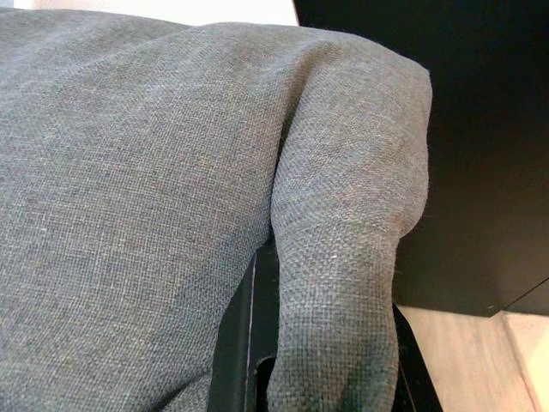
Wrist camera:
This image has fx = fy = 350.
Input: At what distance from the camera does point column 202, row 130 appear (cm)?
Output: 10 centimeters
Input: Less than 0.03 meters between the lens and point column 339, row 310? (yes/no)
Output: no
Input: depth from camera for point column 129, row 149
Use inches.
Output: 4 inches
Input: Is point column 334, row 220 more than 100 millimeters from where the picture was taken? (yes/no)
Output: no
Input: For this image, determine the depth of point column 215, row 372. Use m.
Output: 0.06 meters
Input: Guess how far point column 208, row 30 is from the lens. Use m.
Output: 0.13 meters
